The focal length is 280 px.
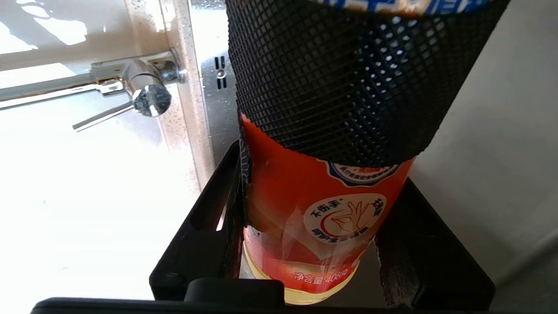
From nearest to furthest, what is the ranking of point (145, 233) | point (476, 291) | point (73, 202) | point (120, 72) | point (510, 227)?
point (476, 291), point (510, 227), point (120, 72), point (73, 202), point (145, 233)

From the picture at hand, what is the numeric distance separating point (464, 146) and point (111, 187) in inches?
21.65

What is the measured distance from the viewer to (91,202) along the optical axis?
50.5cm

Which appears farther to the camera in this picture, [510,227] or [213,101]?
[213,101]

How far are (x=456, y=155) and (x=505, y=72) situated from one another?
0.315ft

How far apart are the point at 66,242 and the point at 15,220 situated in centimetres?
9.6

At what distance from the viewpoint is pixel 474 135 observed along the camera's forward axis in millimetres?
292

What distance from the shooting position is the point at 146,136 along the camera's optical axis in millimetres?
497

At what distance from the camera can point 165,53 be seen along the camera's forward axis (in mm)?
404

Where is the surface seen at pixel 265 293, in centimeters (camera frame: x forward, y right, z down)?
(6.5, -0.3, 3.1)

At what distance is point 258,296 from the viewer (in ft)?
0.21

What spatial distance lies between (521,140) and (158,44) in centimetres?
44.3

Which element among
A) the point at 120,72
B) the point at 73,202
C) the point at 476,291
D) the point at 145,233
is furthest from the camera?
the point at 145,233

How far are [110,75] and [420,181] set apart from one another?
1.397 ft

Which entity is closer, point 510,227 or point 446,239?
point 446,239

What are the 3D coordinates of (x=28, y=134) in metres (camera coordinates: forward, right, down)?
(0.389, -0.349, -0.034)

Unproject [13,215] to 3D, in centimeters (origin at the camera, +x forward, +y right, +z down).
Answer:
(43.4, -41.2, 8.5)

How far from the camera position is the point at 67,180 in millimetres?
457

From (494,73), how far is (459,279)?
263mm

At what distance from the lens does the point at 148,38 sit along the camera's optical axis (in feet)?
1.29

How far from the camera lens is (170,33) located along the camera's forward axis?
0.39 metres

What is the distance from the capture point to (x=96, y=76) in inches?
14.20

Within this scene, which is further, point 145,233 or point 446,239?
point 145,233
